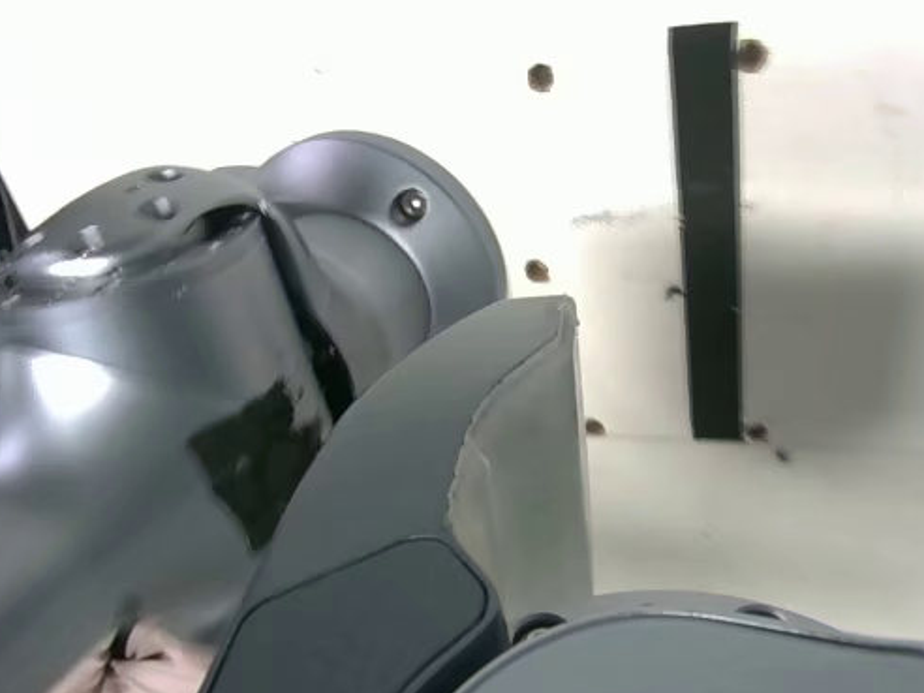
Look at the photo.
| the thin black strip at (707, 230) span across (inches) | 0.7 |
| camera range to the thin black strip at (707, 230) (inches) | 9.6 |
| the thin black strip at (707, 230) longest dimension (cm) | 14.8 |
